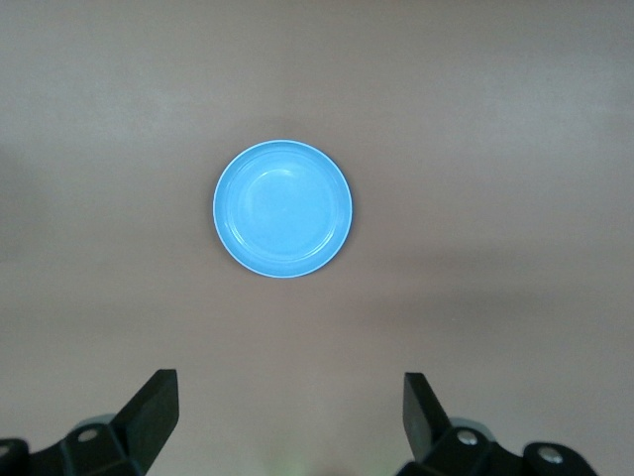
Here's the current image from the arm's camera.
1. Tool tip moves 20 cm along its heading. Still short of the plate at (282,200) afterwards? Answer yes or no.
yes
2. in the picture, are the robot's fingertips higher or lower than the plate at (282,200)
lower
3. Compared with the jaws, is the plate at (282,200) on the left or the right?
left
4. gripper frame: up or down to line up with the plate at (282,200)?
up
